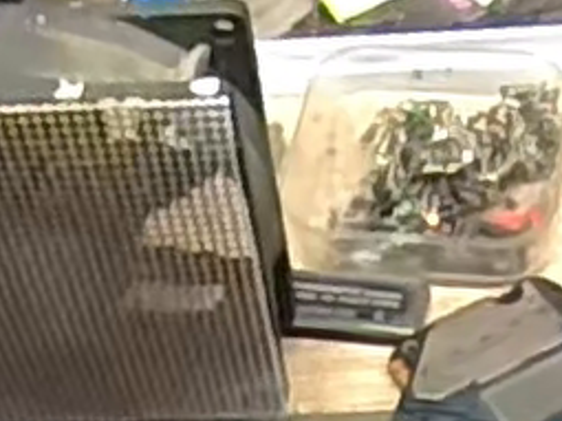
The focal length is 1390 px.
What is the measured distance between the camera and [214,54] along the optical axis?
0.781 feet

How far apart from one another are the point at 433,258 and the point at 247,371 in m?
0.060

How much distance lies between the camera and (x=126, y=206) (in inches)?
9.26

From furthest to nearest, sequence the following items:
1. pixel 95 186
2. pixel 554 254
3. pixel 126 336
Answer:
pixel 554 254, pixel 126 336, pixel 95 186

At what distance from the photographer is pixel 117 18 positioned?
0.237 meters

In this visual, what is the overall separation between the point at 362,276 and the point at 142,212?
0.269 ft

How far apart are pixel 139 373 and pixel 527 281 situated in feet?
0.281

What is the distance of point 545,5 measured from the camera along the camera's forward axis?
1.169ft

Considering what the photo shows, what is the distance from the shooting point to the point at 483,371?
278 mm

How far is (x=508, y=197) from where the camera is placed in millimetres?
314

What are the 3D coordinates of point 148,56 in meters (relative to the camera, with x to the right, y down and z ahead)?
(-0.022, -0.026, 0.237)

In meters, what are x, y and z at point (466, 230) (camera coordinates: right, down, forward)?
(0.041, 0.004, 0.310)

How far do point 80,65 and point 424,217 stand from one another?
99 mm

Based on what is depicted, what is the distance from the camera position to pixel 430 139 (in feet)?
1.003

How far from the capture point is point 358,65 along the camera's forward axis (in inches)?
13.40

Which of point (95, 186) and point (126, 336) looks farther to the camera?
point (126, 336)

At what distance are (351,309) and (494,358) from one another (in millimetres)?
34

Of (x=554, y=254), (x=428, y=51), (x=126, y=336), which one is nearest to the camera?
(x=126, y=336)

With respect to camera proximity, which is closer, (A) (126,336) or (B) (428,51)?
(A) (126,336)

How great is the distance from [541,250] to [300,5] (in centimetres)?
10.6

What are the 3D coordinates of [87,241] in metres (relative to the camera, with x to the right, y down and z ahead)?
(-0.033, 0.005, 0.243)

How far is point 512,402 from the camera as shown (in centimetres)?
27.3

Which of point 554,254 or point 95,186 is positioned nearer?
point 95,186
